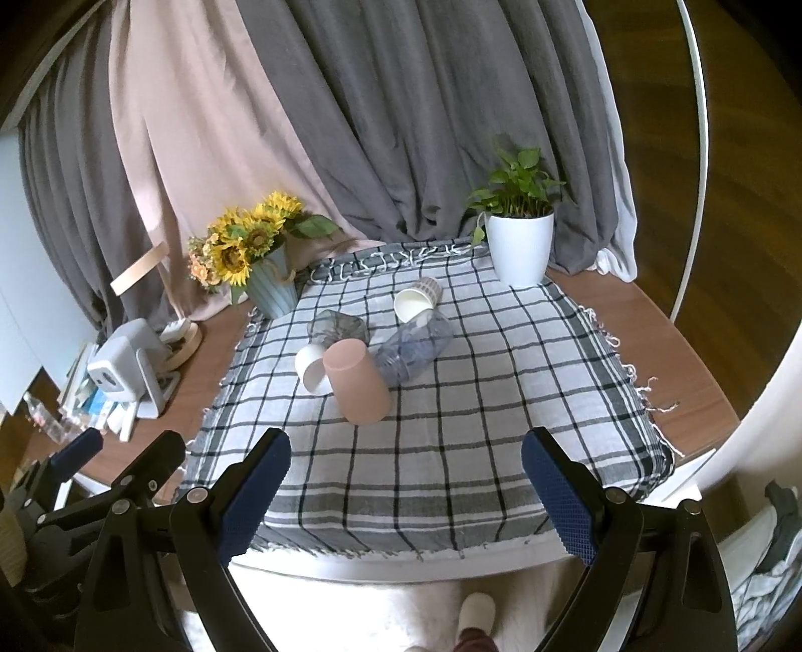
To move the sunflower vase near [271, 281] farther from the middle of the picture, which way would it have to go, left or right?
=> Left.
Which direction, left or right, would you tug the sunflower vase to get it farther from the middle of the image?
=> Left.
